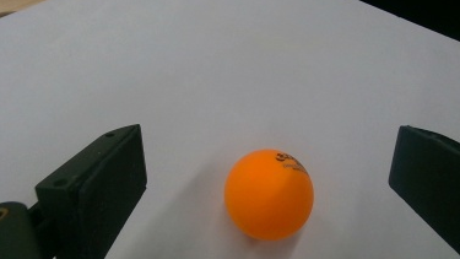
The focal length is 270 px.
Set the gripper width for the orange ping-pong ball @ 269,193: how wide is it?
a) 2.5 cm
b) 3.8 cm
b
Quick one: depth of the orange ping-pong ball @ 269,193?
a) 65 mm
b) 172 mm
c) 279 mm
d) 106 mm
d
